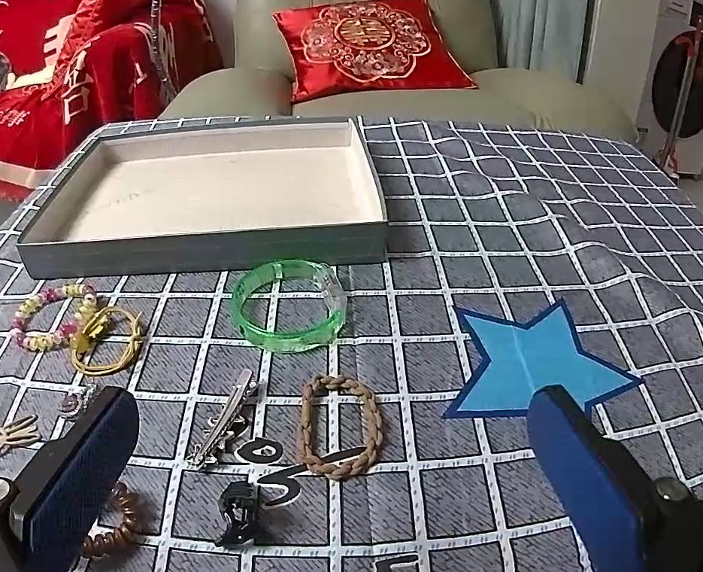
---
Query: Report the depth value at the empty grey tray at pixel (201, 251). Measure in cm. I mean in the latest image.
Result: 31.7 centimetres
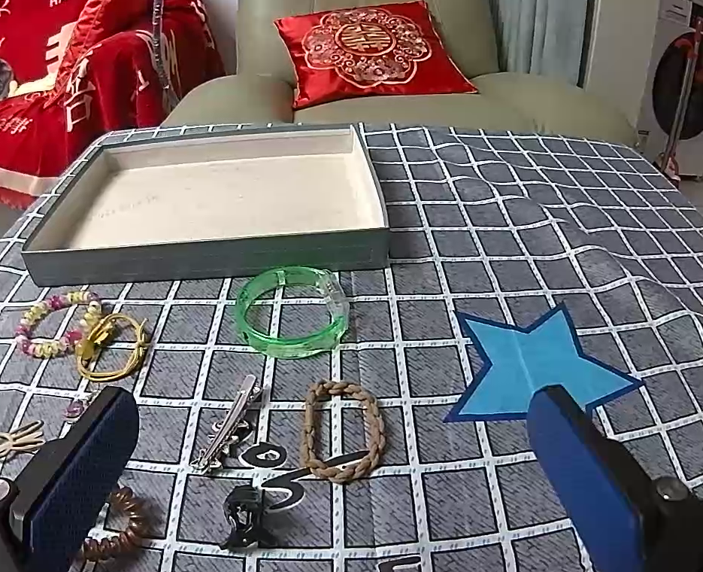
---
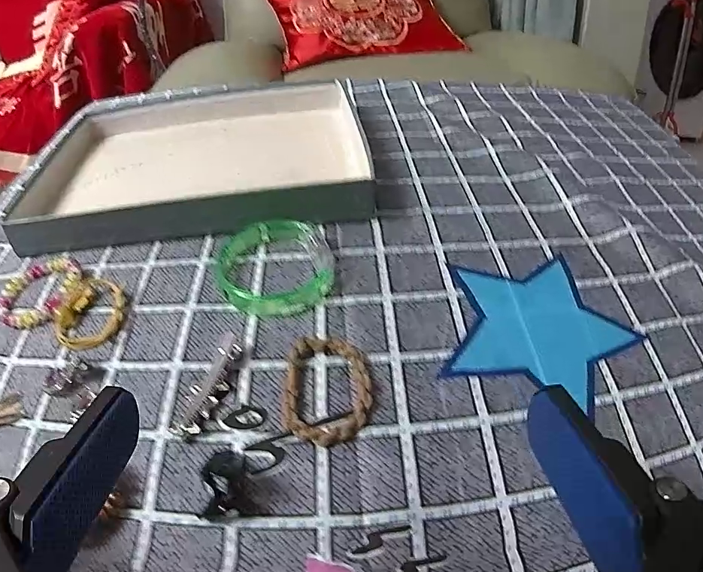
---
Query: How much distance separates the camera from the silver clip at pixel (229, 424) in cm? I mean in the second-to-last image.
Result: 23.4 centimetres
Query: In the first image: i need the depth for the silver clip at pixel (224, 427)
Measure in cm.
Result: 22.9 centimetres
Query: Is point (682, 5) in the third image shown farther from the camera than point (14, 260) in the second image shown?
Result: yes
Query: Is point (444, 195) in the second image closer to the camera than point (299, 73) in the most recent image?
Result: yes
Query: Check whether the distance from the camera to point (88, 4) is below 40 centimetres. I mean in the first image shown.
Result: no
